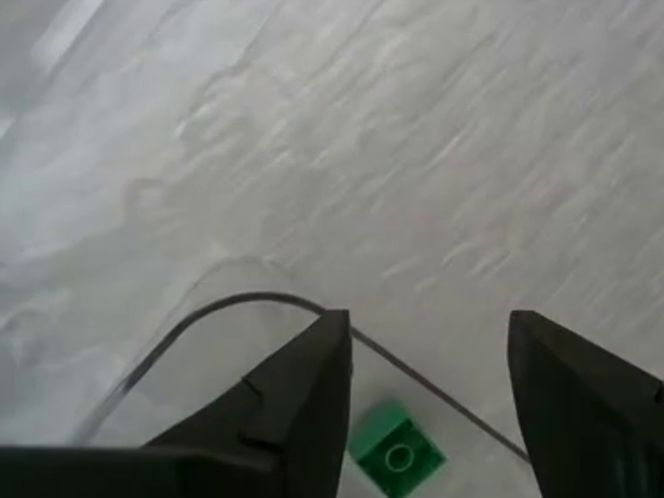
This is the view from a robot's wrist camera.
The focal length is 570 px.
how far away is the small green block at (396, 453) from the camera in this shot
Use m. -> About 0.276 m
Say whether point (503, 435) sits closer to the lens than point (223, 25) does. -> Nope
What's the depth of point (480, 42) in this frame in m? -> About 0.258 m
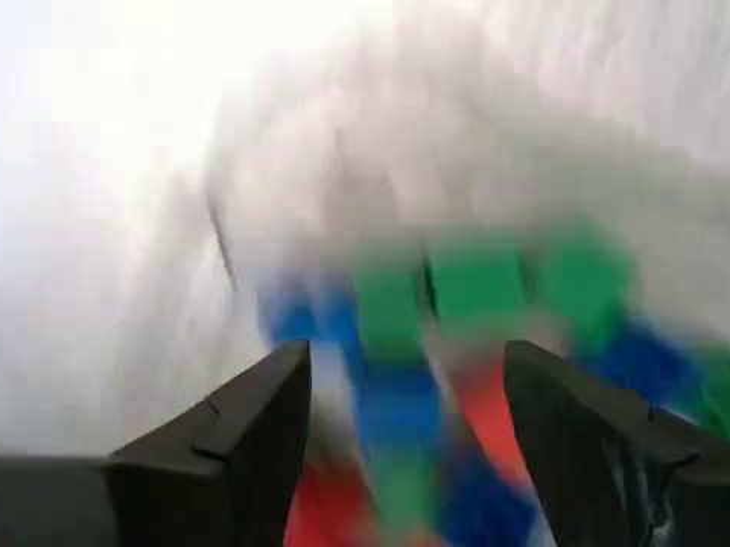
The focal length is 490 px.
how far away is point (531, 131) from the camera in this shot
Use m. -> About 0.194 m
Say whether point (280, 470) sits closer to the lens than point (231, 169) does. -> Yep
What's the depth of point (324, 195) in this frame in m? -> About 0.195 m
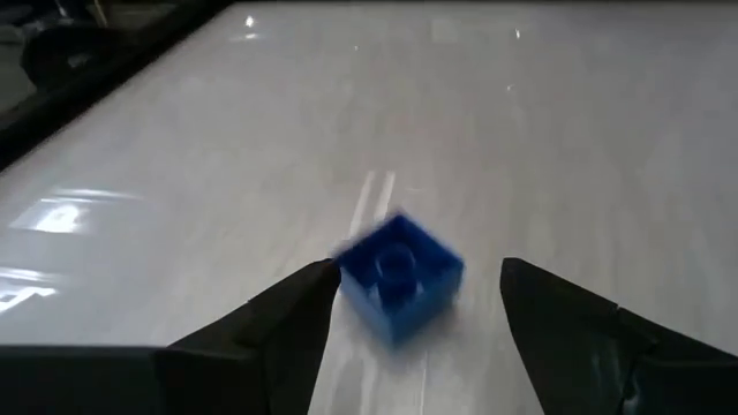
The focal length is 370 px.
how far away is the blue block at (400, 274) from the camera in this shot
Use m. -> About 0.125 m
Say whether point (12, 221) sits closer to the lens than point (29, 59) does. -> Yep
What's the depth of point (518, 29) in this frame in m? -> About 0.295 m
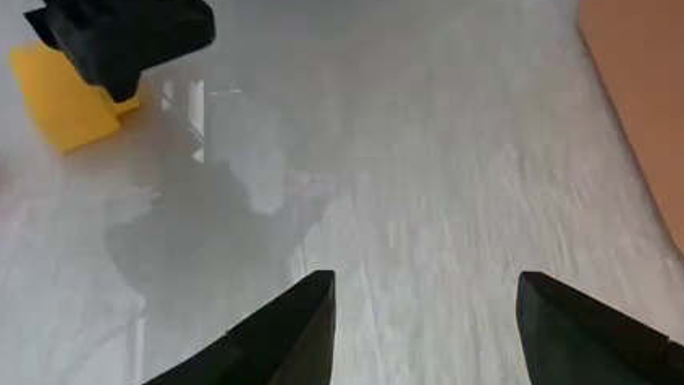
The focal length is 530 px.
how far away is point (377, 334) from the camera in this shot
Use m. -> About 0.249 m
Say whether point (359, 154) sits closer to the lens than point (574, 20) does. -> Yep
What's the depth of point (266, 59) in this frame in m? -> About 0.353 m
